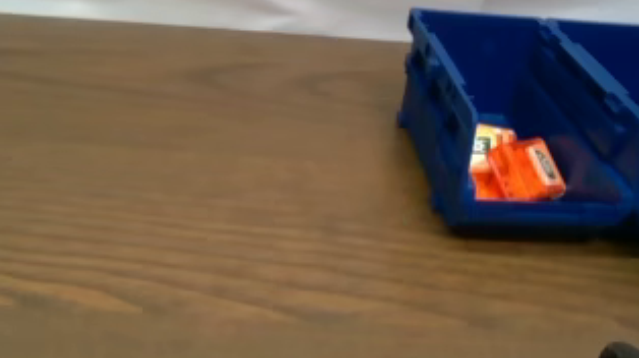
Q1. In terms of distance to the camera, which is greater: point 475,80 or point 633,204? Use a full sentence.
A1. Looking at point 475,80 and point 633,204, the one further back is point 475,80.

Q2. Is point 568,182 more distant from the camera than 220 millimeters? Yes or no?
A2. Yes.

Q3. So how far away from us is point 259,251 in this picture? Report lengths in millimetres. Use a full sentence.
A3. Along the camera's viewing axis, point 259,251 is 369 millimeters out.

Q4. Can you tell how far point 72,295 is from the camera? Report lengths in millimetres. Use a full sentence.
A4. The photo places point 72,295 at a depth of 323 millimeters.

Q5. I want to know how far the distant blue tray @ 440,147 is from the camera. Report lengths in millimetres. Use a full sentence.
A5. The photo places the distant blue tray @ 440,147 at a depth of 407 millimeters.

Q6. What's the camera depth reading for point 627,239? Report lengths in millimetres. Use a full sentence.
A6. The photo places point 627,239 at a depth of 423 millimeters.

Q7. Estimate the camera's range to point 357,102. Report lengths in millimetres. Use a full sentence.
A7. The estimated depth of point 357,102 from the camera is 523 millimeters.

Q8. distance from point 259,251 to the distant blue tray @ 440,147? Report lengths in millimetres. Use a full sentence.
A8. A straight line from point 259,251 to the distant blue tray @ 440,147 would be 127 millimeters long.

